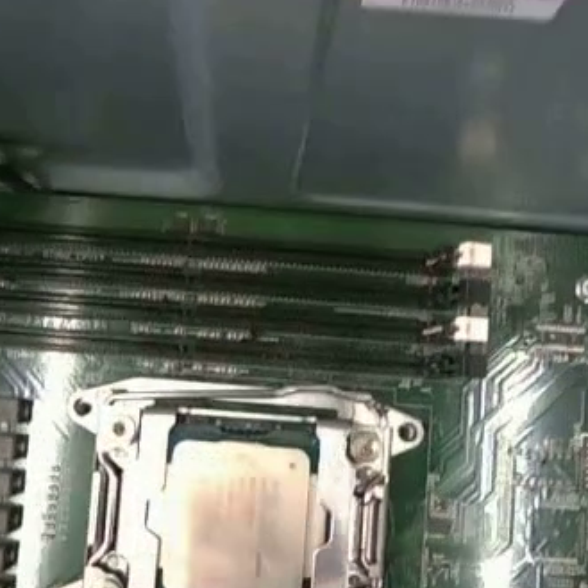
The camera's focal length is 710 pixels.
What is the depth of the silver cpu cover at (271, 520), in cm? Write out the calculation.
Actual size ≈ 8.2 cm
Endpoints: (90, 512), (385, 526)
Size in pixels = √((385 − 90)² + (526 − 512)²) = 295 px
Depth = focal length × actual size ÷ size in pixels = 710 × 8.2 ÷ 295 = 19.7 cm
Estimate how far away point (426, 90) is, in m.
0.137
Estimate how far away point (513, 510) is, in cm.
20.5
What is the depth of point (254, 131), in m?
0.163
